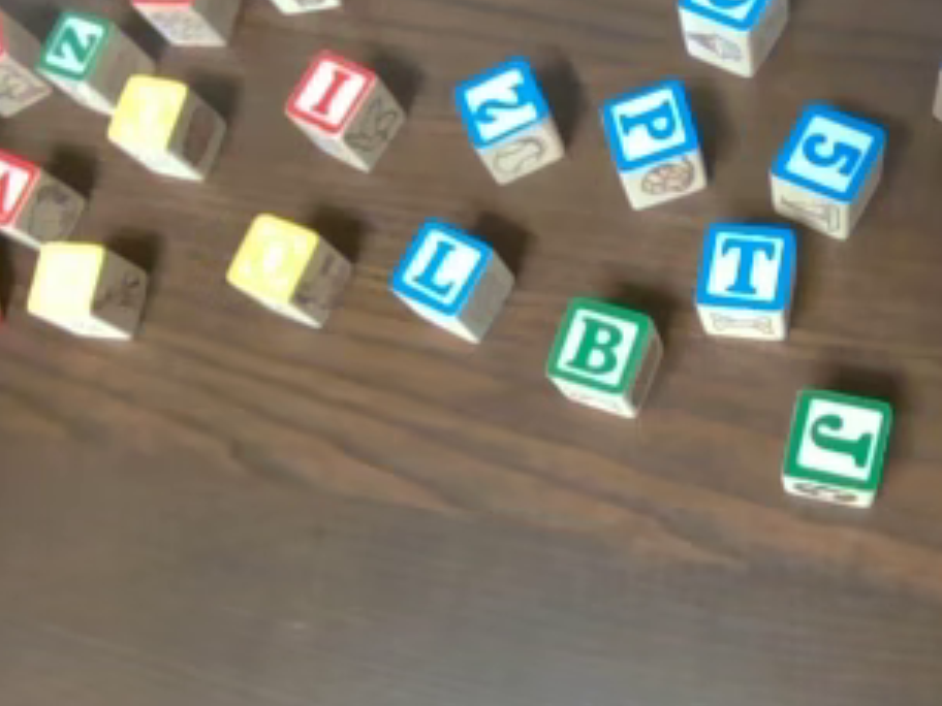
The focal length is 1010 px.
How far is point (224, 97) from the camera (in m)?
0.44
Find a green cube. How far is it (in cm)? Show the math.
Pixel: (835, 444)
Endpoints: (826, 498), (847, 395)
Size in the image = √((847 - 826)² + (498 - 395)²) = 105 px
Real size ≈ 3.4 cm
Distance = focal length · real size / size in the image = 1010 · 3.4 / 105 = 32.7 cm
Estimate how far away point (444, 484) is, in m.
0.38
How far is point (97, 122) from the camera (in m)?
0.45
